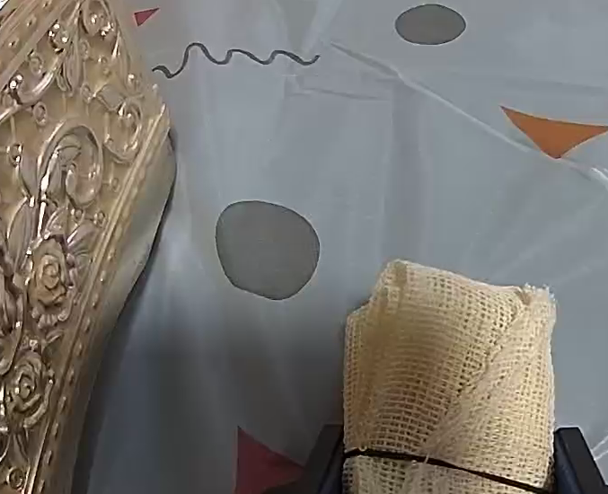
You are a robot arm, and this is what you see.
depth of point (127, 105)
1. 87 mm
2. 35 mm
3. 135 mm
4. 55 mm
3
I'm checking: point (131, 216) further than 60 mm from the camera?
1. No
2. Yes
2
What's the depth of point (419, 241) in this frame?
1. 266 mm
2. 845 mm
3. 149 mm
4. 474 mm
3
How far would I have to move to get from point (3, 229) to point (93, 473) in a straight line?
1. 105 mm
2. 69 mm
2
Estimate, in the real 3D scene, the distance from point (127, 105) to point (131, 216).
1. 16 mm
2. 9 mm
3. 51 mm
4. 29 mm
4
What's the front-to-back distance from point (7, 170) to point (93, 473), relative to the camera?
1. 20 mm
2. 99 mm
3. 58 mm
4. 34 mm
4
